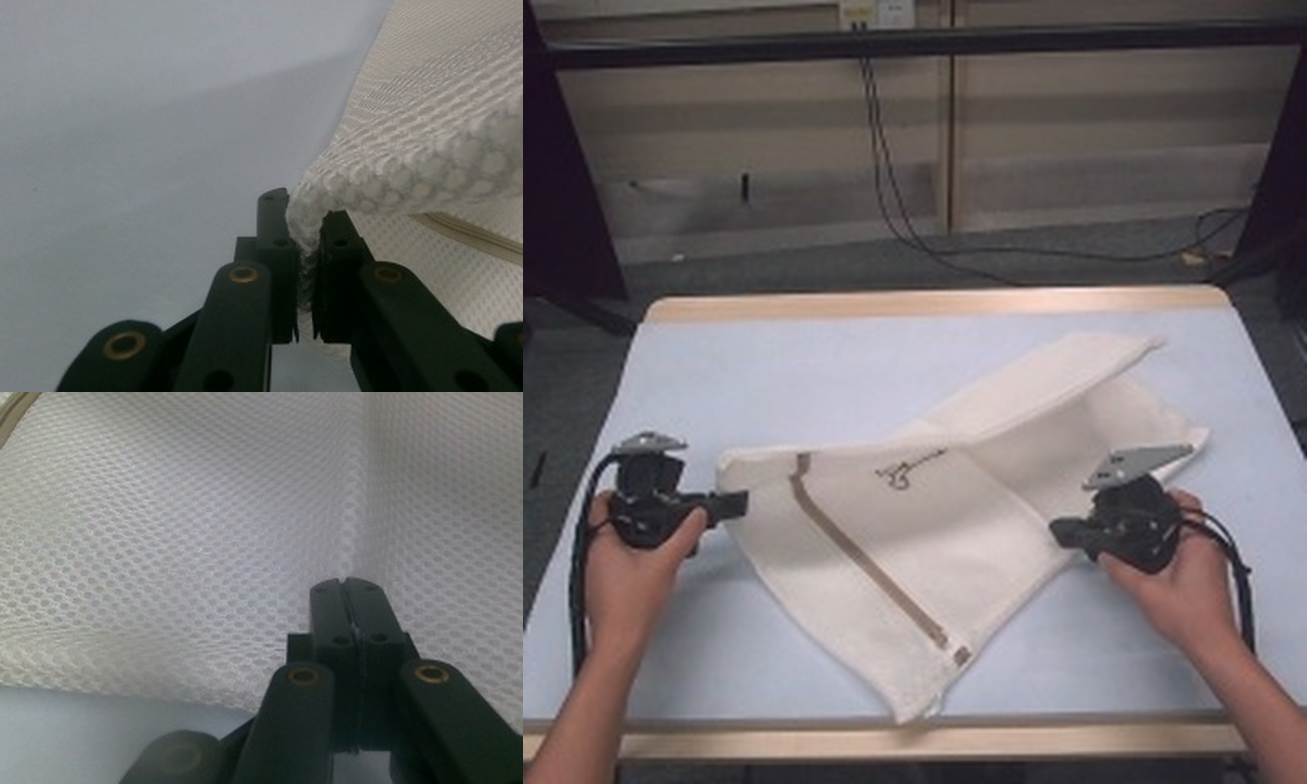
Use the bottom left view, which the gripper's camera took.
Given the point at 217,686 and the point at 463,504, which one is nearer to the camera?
the point at 217,686

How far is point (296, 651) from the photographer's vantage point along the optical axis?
88 millimetres

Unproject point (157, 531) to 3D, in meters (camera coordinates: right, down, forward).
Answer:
(-0.038, -0.021, 0.152)

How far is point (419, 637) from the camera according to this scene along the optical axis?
10.6cm

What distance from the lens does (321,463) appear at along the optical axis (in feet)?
0.560

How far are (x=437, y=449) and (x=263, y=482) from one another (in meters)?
0.078

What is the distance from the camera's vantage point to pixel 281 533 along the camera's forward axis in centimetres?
15.3

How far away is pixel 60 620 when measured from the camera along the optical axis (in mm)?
126

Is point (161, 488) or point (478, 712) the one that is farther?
point (161, 488)

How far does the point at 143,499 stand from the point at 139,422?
0.146 ft

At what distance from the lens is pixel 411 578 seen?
12.3cm

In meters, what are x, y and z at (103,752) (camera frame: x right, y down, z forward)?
(-0.041, 0.043, 0.108)

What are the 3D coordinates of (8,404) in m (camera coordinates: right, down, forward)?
(-0.112, -0.082, 0.189)

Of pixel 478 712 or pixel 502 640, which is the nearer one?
pixel 478 712

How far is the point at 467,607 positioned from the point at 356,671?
0.052 metres

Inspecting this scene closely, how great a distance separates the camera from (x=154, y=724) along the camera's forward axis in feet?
0.358

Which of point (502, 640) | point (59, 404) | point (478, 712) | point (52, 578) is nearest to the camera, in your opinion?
point (478, 712)

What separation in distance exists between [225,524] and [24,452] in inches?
3.71

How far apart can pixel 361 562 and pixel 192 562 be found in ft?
0.192

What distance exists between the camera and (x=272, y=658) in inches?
4.28

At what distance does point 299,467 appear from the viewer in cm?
17.3

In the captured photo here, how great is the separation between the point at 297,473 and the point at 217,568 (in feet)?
0.202

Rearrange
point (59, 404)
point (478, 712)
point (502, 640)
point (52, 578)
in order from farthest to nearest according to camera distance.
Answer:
1. point (59, 404)
2. point (52, 578)
3. point (502, 640)
4. point (478, 712)
